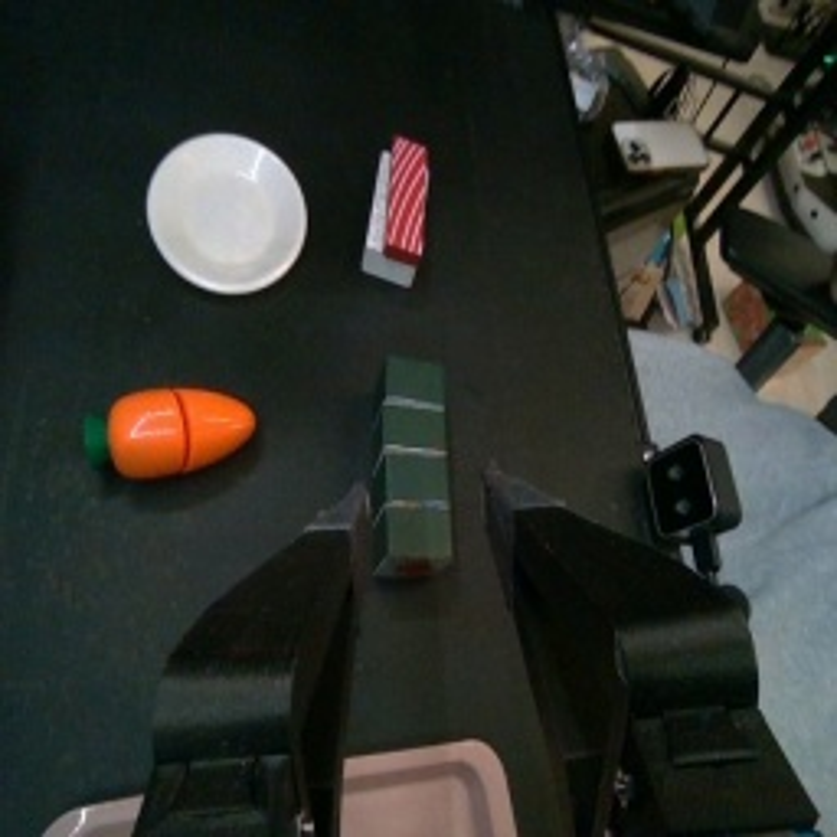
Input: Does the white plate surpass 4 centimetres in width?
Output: yes
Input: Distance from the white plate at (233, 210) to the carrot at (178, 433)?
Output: about 14.8 centimetres
